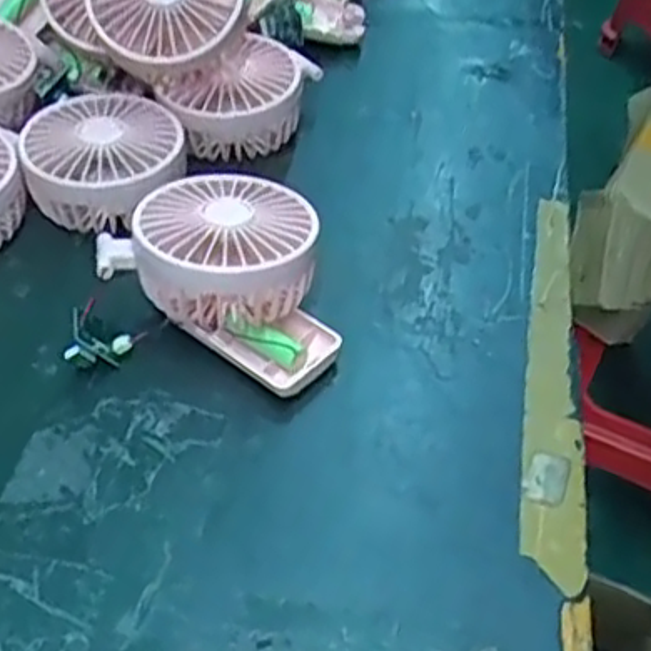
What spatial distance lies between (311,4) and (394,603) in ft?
1.521

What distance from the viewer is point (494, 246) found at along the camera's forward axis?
1.739ft

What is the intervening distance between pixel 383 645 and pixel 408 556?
41 millimetres

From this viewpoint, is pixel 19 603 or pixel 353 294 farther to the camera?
pixel 353 294

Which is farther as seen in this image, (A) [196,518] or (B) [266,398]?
(B) [266,398]

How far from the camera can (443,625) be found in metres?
0.371

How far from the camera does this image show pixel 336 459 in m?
0.433

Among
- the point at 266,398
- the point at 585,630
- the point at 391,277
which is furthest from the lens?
the point at 391,277

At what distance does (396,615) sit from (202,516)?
0.310 feet

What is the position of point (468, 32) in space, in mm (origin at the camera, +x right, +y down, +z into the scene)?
(104, -213, 687)

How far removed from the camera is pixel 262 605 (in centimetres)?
37.5

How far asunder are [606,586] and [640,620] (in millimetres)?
42

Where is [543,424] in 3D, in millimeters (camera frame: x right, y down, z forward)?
(103, 47, 438)

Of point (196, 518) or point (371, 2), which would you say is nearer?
point (196, 518)

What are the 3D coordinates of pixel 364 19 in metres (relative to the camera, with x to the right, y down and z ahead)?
(0.029, -0.221, 0.686)

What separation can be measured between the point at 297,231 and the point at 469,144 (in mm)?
183

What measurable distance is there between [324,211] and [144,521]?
21.7 centimetres

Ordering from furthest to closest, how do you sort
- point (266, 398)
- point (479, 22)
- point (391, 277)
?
point (479, 22) → point (391, 277) → point (266, 398)

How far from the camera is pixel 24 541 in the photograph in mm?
401

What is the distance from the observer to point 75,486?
42.0 centimetres

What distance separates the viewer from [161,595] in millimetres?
381

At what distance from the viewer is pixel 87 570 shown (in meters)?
0.391

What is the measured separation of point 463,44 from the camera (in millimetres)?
673
